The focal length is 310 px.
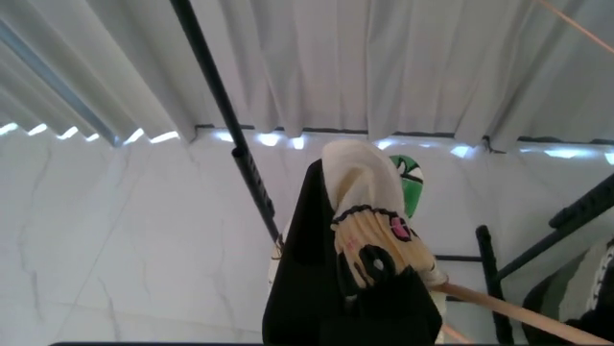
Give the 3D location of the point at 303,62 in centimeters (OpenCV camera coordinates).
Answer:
(-0.8, -46.2, 128.0)

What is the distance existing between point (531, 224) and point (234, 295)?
46.35 inches

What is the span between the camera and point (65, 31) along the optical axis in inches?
43.61

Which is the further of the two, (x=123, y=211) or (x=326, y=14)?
(x=123, y=211)

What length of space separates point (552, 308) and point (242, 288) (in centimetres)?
95.3

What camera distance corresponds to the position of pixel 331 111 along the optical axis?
4.788 ft

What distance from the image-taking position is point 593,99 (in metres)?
1.182

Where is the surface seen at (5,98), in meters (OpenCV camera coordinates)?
(-1.459, -0.371, 1.488)

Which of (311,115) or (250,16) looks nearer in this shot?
(250,16)

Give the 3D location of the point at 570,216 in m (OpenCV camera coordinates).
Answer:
(0.584, 0.092, 0.679)

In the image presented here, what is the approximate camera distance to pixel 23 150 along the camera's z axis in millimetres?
1647

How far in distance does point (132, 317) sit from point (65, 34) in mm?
1068

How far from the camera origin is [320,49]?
121.9cm

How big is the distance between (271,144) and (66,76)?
35.63 inches

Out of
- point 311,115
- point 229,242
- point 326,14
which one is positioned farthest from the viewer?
point 311,115

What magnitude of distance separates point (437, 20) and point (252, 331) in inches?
49.36

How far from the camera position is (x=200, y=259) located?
1.244 m

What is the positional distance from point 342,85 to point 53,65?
1.174m

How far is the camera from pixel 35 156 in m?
1.620

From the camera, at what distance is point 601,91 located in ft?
3.793

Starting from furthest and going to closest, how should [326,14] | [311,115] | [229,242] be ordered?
[311,115] → [229,242] → [326,14]

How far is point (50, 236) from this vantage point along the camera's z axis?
1359mm

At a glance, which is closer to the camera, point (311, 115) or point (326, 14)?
point (326, 14)
